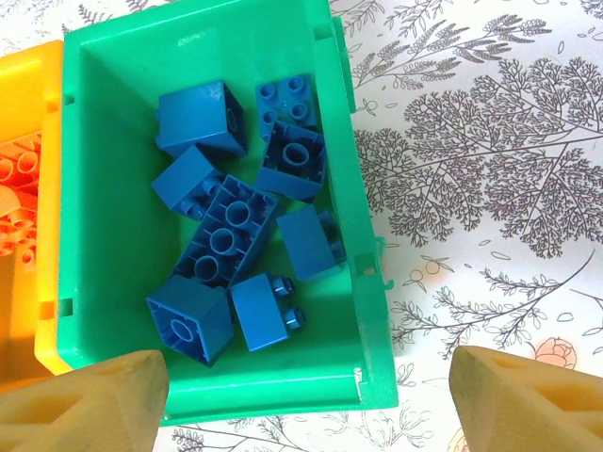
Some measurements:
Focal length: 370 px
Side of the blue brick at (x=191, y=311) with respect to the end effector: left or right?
left

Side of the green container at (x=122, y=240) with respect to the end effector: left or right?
left

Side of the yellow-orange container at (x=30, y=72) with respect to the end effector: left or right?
left

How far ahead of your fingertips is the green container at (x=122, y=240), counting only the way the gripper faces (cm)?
7.8 centimetres

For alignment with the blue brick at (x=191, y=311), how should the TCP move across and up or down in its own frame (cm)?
4.9 centimetres left / 2.7 centimetres down

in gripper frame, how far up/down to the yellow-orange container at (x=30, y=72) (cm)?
6.5 centimetres up

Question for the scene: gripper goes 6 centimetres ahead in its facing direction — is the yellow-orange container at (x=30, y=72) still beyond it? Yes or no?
yes

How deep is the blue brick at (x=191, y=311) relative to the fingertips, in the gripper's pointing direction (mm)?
57 millimetres

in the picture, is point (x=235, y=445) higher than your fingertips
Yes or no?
no

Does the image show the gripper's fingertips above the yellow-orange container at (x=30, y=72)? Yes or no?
no

